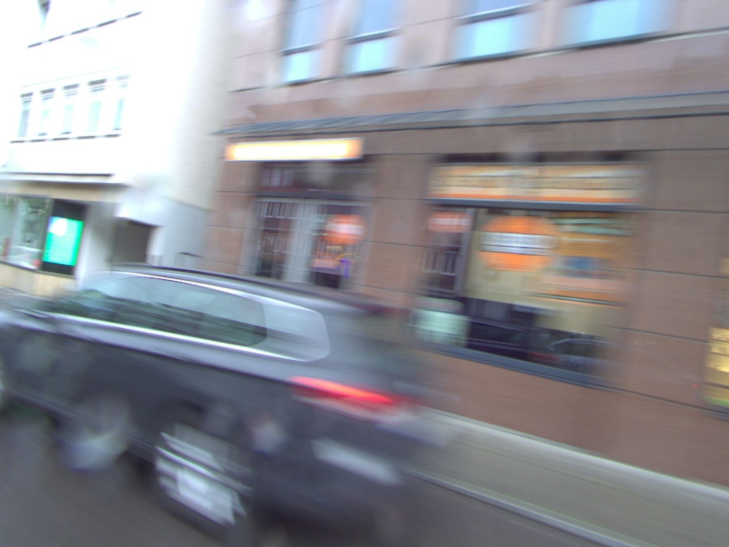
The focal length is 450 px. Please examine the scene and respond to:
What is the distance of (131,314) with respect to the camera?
3.33 meters

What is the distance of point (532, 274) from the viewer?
23.0ft

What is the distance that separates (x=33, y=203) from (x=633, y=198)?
608 inches

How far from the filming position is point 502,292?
23.6ft

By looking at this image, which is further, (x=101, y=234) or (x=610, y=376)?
(x=101, y=234)

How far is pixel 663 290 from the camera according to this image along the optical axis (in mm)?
4938

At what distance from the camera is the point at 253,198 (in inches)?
335

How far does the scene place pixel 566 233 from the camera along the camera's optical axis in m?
5.71

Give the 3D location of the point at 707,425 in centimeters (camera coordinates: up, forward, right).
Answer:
(-150, 458, 351)

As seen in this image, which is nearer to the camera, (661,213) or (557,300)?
(661,213)

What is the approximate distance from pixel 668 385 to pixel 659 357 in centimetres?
30

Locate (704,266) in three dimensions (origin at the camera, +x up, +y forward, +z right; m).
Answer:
(0.07, 4.78, 3.60)

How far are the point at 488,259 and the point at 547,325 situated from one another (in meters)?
1.83

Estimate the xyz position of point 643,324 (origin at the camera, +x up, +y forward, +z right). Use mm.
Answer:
(-550, 5003, 3103)

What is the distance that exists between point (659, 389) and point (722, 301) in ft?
3.52

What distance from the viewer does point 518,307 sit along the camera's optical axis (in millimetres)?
5978

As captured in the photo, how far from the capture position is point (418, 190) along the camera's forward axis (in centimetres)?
660

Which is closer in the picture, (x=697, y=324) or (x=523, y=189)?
(x=697, y=324)

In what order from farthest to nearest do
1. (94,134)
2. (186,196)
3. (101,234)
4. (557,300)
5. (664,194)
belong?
1. (94,134)
2. (101,234)
3. (186,196)
4. (557,300)
5. (664,194)

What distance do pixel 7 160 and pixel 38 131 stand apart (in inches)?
66.7

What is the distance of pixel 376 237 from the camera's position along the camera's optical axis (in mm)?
6890

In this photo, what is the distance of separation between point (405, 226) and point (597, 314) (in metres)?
3.02

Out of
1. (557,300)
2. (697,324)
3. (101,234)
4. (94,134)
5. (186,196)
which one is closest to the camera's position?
(697,324)
